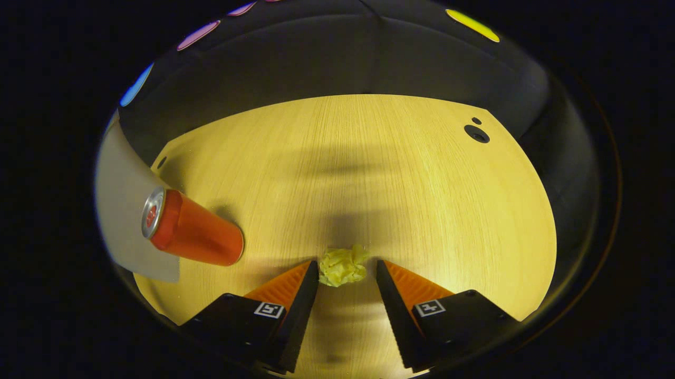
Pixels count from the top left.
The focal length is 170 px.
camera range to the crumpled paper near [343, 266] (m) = 0.149
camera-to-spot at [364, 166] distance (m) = 0.230
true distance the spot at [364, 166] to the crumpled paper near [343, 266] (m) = 0.151
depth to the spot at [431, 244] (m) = 0.165
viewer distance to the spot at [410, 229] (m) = 0.178
